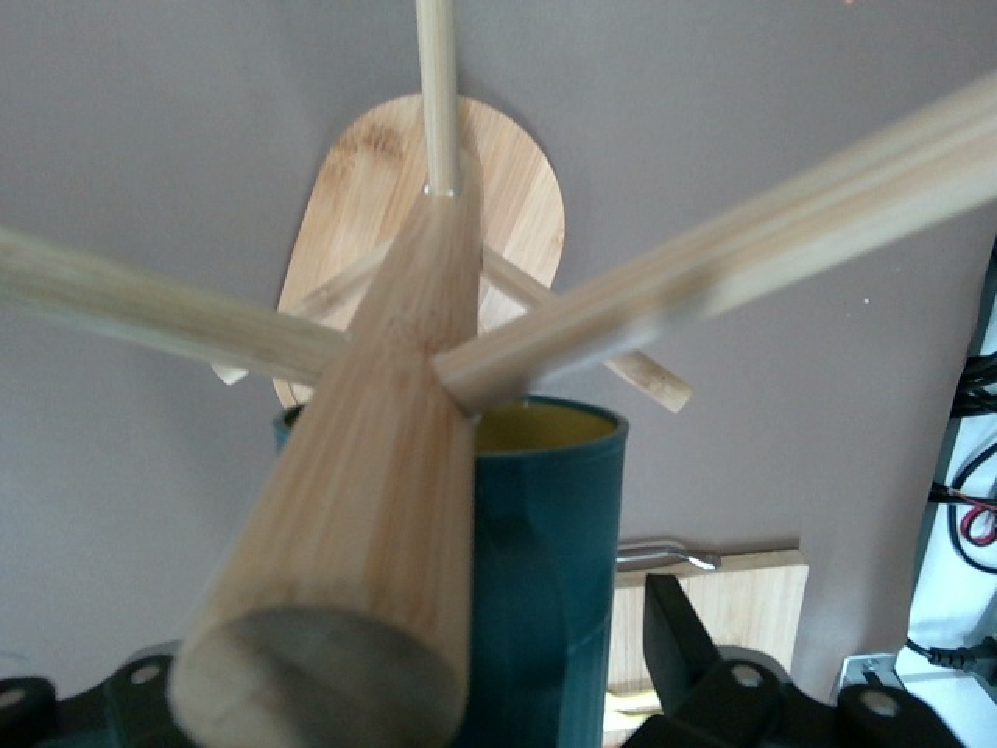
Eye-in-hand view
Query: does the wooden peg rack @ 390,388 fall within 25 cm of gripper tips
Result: Yes
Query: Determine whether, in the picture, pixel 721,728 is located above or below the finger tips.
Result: Below
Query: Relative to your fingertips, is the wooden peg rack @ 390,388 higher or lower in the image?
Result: Higher
